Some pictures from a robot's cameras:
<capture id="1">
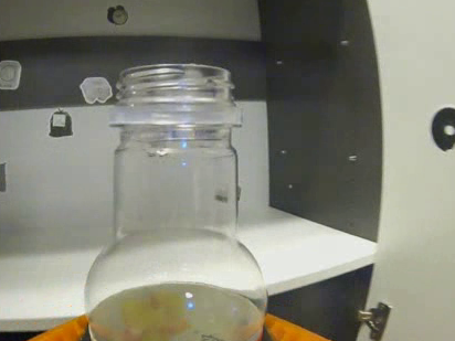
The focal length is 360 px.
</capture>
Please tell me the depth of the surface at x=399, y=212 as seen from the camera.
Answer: 33.2 cm.
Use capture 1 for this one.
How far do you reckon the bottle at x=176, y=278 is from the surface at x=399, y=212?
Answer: 30.2 cm.
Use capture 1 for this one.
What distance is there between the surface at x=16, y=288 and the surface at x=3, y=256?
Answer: 10.1 cm.
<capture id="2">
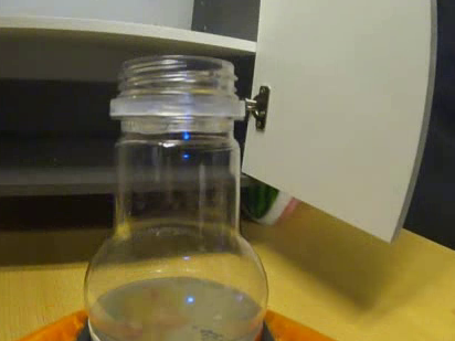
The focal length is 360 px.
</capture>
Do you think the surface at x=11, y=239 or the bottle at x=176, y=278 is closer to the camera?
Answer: The bottle at x=176, y=278.
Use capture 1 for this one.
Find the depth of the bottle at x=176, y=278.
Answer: 10.0 cm.
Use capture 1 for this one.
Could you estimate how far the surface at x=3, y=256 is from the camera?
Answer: 34.7 cm.
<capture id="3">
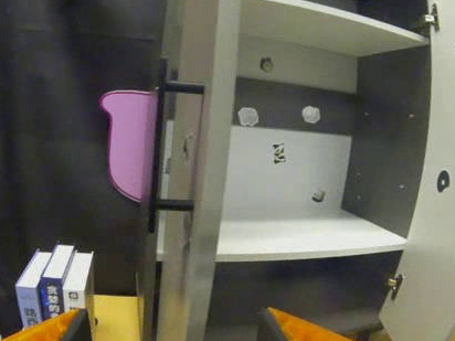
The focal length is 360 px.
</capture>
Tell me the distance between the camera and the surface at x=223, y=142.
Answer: 22.8 cm.
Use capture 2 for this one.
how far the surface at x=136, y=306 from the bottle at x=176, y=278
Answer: 1.6 cm.
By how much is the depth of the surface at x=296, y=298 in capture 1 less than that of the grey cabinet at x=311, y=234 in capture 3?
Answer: 14.0 cm.
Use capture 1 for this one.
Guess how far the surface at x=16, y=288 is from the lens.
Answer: 27.2 cm.
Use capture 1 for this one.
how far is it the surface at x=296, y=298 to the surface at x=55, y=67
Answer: 53.5 cm.
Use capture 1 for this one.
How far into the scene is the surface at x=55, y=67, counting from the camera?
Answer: 44.3 cm.
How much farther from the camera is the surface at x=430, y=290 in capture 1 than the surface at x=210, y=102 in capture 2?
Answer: 18.8 cm.
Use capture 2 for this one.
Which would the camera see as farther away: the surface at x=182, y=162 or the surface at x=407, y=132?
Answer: The surface at x=407, y=132.
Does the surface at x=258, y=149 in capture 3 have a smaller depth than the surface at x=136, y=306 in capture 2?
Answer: No.
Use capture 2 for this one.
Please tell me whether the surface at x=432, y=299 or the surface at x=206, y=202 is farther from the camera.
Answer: The surface at x=432, y=299.
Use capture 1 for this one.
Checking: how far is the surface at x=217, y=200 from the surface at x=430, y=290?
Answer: 30.2 cm.
